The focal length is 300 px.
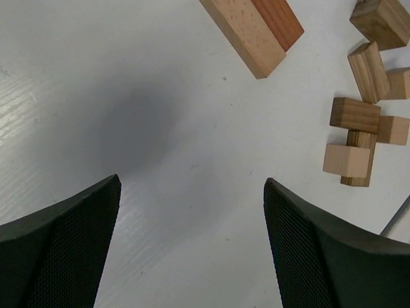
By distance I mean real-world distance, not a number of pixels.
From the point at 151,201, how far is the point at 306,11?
22.6 centimetres

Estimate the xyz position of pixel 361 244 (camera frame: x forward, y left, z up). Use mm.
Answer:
(71, -37, -22)

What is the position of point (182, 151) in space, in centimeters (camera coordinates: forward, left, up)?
(24.0, 1.8, 0.2)

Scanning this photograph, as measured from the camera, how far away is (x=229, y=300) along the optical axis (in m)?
0.280

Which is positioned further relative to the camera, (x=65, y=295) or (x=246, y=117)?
(x=246, y=117)

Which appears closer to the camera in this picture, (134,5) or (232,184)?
(134,5)

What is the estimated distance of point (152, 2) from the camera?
0.215 m

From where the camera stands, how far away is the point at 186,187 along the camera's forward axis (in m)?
0.246

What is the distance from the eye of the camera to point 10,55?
0.180m

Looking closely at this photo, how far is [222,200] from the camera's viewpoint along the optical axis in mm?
263

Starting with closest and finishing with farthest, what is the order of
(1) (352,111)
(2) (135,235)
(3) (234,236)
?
(2) (135,235) → (3) (234,236) → (1) (352,111)

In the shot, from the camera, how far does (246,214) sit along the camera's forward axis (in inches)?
10.86

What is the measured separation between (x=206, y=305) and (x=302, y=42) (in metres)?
0.261

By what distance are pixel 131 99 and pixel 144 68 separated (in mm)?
25

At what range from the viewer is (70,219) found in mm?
96

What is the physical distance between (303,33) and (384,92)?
12.0 cm

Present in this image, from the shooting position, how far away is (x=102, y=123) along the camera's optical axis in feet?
0.688

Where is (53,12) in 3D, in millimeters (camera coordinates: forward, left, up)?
(188, 98, 92)

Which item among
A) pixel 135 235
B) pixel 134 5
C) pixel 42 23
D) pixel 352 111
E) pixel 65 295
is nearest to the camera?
pixel 65 295

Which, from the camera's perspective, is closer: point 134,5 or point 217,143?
point 134,5

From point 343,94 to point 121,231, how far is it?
0.852 feet

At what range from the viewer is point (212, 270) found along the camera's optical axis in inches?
10.55

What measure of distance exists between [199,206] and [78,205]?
15.8cm
